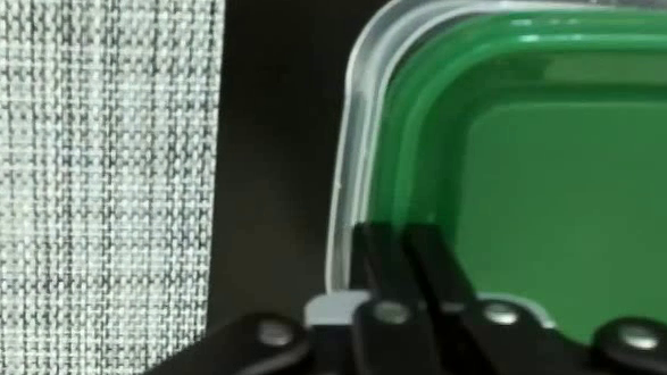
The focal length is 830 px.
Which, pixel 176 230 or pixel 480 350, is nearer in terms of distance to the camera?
pixel 480 350

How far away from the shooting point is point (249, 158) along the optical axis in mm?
206

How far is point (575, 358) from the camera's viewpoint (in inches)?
4.80

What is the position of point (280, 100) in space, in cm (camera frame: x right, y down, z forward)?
(-1.3, -2.1, 20.3)

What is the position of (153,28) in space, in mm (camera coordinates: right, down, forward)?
(-42, -37, 191)

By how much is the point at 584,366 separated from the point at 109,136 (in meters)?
0.126

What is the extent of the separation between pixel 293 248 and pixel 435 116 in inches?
2.90

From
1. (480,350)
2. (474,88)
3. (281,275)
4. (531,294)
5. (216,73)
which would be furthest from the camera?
(281,275)

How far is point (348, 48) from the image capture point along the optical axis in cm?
20.2

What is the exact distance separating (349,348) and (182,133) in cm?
9.2

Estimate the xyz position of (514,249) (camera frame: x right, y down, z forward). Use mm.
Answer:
(35, 12, 170)

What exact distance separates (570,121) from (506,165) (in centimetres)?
1.4

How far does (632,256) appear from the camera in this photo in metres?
0.175

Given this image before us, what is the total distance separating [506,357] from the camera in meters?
0.119

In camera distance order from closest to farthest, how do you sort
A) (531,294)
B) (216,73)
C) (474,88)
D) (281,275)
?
1. (474,88)
2. (531,294)
3. (216,73)
4. (281,275)

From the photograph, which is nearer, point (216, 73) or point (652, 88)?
point (652, 88)

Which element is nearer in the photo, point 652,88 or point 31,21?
point 652,88

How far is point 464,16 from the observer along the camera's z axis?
0.165m

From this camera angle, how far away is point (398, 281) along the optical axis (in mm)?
143

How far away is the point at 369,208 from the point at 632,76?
0.053m

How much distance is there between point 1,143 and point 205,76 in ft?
0.169

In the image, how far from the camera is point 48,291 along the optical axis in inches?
8.18

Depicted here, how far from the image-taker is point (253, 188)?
0.687ft
